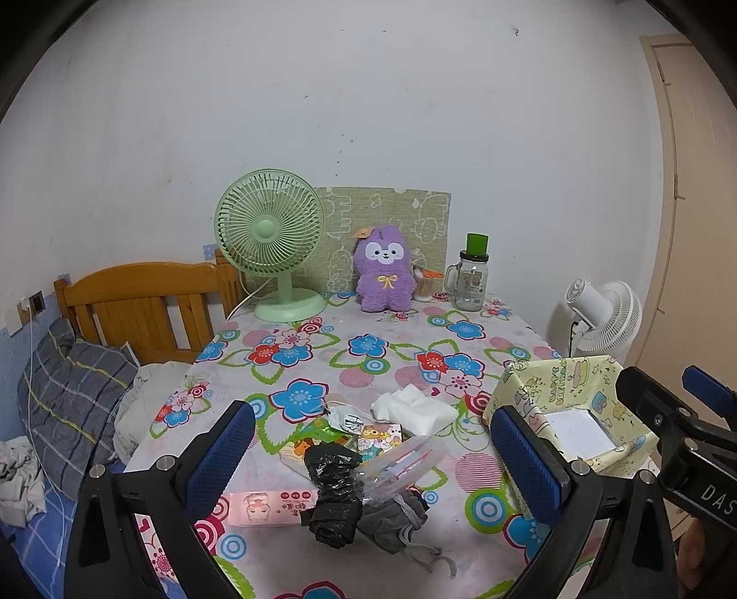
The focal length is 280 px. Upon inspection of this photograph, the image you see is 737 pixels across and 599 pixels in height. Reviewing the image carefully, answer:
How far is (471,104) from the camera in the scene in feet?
1.858

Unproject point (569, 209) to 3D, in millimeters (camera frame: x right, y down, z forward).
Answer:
(644, -365, 704)

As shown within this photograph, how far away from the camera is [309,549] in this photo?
18.9 centimetres

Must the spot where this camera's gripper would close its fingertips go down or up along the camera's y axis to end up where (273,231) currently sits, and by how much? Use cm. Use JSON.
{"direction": "up", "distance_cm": 19.8}

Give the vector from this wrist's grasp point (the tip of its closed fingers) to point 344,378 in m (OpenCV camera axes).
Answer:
(-0.041, 0.052, 0.297)

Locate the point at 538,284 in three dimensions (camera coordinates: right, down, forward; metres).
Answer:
(0.549, -0.122, 0.811)

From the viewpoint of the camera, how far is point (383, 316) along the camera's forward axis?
635 millimetres

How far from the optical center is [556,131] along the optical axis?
1.929 feet

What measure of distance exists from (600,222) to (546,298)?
371 mm

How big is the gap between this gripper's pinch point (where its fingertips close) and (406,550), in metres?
0.183

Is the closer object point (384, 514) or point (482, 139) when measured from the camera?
point (384, 514)

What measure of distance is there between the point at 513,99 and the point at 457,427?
2.823 feet

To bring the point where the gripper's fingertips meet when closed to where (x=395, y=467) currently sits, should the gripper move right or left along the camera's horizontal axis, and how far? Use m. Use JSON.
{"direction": "right", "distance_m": 0.022}

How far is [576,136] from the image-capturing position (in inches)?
23.17

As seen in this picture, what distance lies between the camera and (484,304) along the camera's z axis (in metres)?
0.718

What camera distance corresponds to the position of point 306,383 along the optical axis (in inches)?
16.33

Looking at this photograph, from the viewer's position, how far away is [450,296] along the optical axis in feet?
2.513

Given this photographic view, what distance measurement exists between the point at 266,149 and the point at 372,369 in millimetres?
599

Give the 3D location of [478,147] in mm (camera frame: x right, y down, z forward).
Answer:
(291, -475, 625)

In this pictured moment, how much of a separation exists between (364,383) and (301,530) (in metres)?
0.241

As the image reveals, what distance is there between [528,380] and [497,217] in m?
0.583

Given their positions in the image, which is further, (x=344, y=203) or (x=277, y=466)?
(x=344, y=203)

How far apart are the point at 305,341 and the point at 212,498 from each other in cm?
46.9

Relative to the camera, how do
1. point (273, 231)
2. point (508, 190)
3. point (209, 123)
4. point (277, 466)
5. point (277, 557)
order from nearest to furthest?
1. point (277, 557)
2. point (277, 466)
3. point (273, 231)
4. point (209, 123)
5. point (508, 190)

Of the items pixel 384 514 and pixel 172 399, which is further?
pixel 172 399

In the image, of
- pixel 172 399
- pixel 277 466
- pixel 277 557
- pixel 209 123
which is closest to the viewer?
pixel 277 557

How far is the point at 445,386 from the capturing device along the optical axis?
1.351 feet
